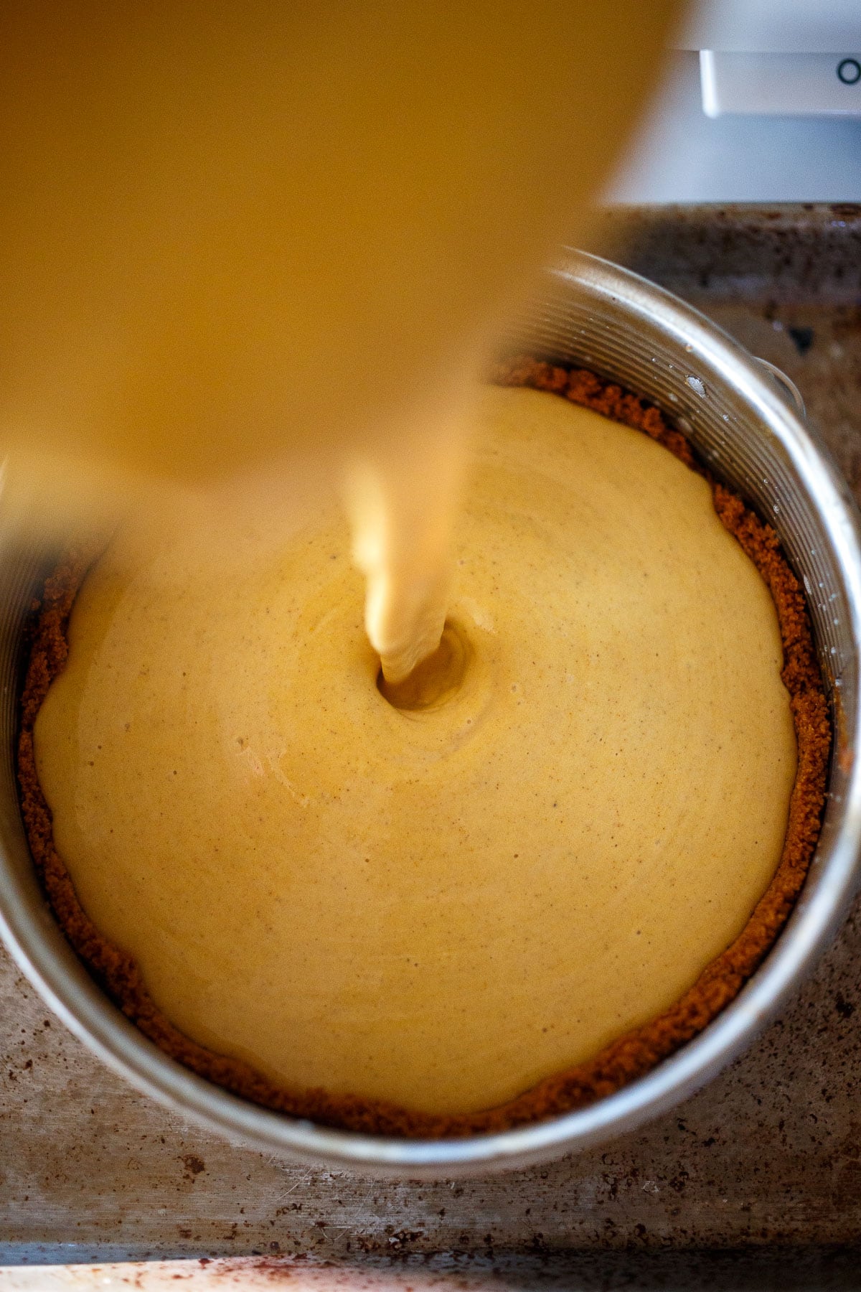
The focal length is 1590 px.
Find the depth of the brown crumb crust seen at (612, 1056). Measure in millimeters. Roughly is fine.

Close to 418 millimeters.

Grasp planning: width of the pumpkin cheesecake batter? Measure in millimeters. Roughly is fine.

Close to 206 millimeters.

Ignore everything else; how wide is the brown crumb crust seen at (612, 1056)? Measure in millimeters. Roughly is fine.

Just about 209 millimeters.

